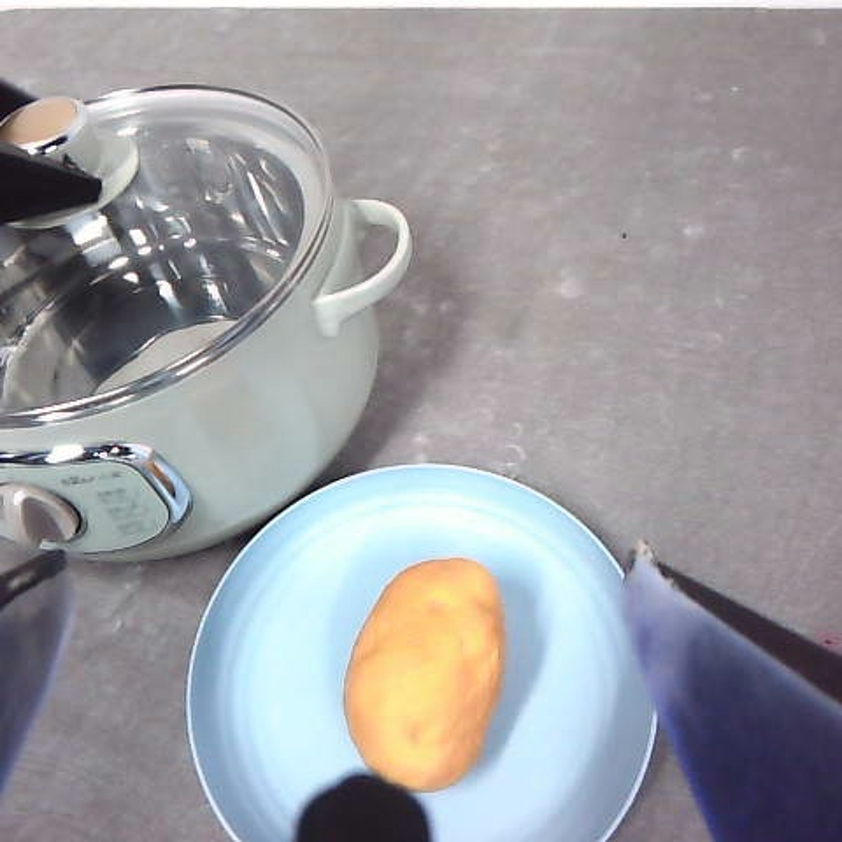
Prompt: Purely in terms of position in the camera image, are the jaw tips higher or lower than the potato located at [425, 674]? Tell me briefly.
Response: In the camera image, the jaw tips appear higher than the potato located at [425, 674].

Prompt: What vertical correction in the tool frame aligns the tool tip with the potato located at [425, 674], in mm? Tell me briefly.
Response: Shift 129 mm down.

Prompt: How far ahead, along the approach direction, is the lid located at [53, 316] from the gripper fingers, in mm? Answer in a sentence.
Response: For the fingertips to be even with the lid located at [53, 316], the arm must advance 355 mm.

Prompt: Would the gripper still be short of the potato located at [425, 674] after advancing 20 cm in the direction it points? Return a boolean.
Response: false

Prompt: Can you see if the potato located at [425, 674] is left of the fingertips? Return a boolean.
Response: false

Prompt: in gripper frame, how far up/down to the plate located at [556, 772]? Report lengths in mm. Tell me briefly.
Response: You'd move 181 mm down.

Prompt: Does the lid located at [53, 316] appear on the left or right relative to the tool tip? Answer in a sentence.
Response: With respect to the fingers, the lid located at [53, 316] is located on the left.

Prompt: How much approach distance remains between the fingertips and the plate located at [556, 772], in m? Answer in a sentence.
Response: Measured along the approach axis, the fingertips are short of the plate located at [556, 772] by 0.135 m.

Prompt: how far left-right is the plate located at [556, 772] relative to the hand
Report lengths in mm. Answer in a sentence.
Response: Laterally, the plate located at [556, 772] lies away from the gripper tips by 85 mm to the right.

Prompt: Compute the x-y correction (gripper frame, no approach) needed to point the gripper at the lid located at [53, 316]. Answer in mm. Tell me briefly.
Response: Shift 179 mm to the left and 44 mm down.

